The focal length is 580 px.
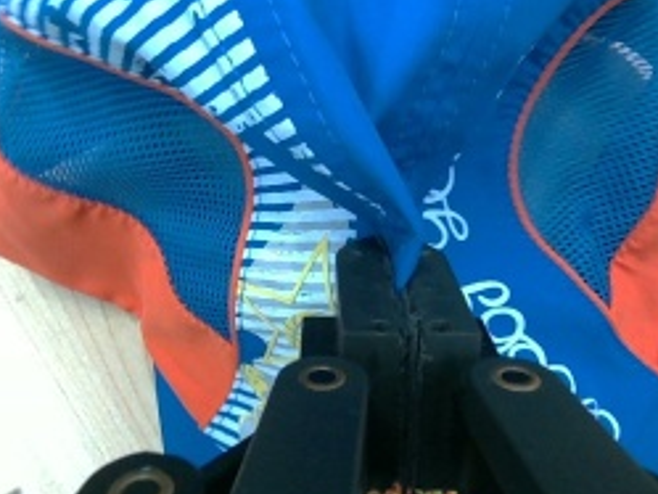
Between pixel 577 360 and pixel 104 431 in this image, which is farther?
pixel 104 431

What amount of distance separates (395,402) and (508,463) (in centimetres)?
2.4

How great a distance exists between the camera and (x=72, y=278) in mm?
165

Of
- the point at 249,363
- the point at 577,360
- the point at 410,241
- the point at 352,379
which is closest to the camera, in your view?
the point at 352,379

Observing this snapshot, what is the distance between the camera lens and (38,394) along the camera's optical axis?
179 mm

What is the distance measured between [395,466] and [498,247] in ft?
0.245

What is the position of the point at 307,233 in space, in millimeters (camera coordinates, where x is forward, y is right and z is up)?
(109, -4, 2)

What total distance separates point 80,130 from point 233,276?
0.043m

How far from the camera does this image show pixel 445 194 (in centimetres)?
13.1

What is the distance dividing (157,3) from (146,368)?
0.122 meters

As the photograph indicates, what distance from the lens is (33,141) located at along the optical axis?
0.432 ft

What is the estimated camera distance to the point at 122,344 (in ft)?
0.589

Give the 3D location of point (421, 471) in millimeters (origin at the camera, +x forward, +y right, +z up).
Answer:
(83, 14, -33)

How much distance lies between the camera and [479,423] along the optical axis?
0.068 metres

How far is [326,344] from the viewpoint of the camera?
9.0cm

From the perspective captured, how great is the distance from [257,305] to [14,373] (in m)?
0.108

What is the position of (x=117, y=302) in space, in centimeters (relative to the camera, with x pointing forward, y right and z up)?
(17.1, -6.3, -1.7)

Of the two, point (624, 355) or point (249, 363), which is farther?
point (624, 355)

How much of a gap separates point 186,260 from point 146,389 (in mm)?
59

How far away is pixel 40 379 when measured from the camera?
0.589 feet

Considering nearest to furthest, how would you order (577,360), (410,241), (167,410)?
(410,241), (577,360), (167,410)

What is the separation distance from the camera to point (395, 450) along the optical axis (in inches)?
3.29

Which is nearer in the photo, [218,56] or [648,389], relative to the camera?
[218,56]
